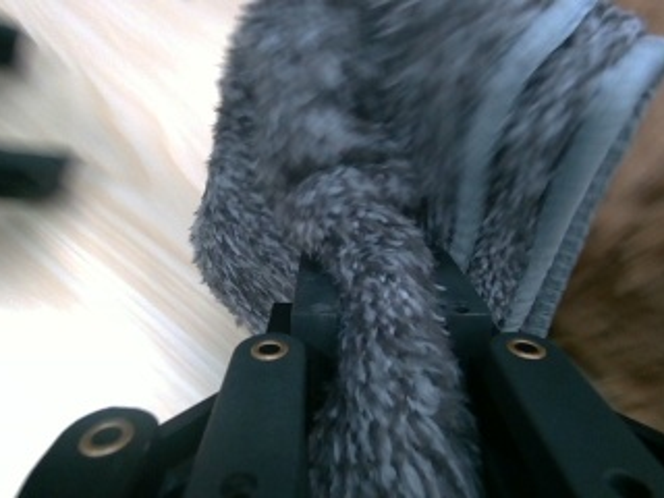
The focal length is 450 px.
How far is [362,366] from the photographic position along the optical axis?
0.224ft

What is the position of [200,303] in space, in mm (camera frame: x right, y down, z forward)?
(-51, 21, 174)

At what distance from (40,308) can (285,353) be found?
143 millimetres

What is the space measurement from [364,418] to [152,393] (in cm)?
12.0

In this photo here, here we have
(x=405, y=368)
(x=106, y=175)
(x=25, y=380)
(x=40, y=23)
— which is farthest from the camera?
(x=40, y=23)

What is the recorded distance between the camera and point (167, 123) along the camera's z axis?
0.691 ft

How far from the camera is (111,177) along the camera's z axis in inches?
7.75

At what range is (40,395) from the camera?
0.515ft

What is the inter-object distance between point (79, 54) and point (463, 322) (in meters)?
0.240

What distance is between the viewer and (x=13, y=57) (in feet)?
0.697

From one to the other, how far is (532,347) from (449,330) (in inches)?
0.53

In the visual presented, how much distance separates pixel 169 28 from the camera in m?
0.238

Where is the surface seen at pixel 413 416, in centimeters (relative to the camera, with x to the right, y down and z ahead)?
(1.1, 2.3, 6.2)

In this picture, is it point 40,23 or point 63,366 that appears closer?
point 63,366

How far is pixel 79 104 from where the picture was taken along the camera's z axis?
213 millimetres

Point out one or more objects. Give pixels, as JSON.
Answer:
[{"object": "grey cloth", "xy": [360, 125]}]

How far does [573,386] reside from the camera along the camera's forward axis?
63 mm

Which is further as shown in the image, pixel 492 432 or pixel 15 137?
pixel 15 137
